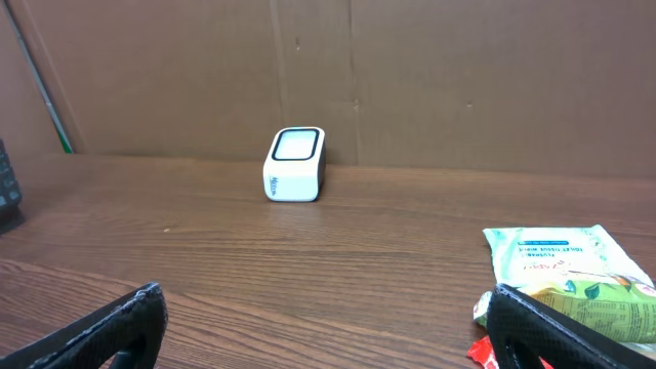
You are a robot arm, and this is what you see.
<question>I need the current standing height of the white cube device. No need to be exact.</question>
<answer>~86 mm</answer>
